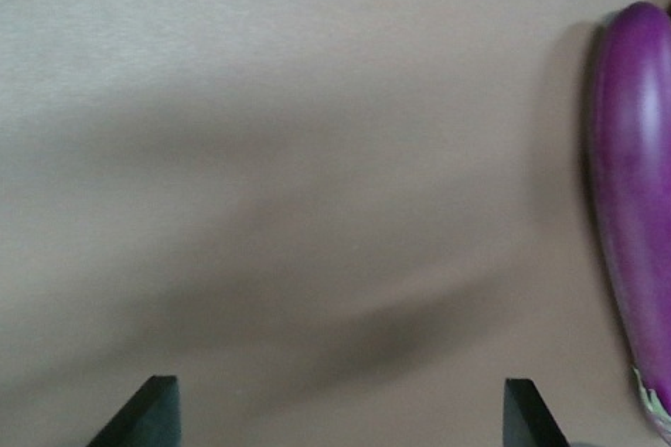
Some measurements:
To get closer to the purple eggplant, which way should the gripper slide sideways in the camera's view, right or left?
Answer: right
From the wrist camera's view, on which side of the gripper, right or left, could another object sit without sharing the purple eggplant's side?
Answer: left
